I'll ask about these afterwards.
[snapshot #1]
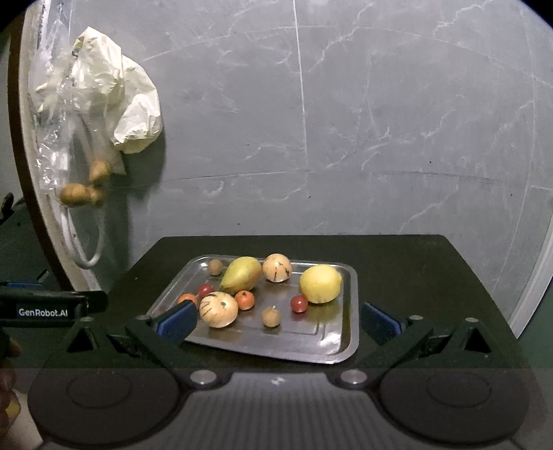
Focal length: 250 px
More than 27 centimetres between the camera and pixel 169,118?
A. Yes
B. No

A

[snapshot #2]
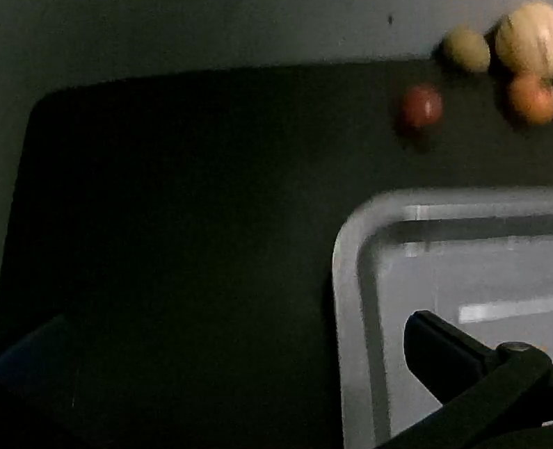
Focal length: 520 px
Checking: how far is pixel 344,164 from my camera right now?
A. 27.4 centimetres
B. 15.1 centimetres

A

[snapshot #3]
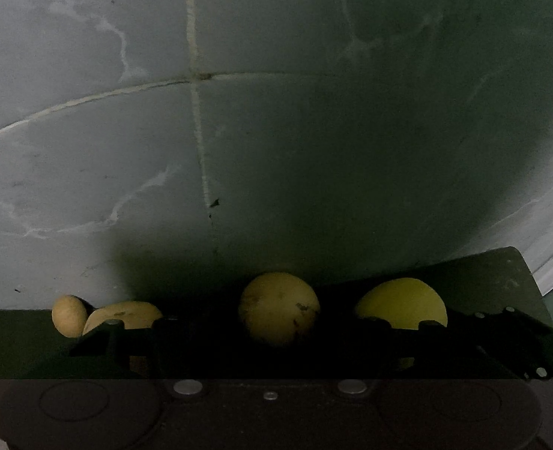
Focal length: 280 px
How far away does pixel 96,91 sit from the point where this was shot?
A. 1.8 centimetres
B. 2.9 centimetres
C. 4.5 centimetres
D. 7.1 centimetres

D

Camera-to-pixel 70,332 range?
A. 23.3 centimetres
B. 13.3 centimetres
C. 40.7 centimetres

B

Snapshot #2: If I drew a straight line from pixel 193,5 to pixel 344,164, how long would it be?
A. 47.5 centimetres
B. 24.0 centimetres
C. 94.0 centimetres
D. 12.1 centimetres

D

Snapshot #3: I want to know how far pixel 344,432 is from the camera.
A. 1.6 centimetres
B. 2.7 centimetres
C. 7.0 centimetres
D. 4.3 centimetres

D

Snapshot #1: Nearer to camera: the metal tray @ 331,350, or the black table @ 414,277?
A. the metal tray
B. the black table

A

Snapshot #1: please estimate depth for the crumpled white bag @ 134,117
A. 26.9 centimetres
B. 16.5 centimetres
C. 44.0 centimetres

C

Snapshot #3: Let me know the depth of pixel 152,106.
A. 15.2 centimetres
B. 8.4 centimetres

B

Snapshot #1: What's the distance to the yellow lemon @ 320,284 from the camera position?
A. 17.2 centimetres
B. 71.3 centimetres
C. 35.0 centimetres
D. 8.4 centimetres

C

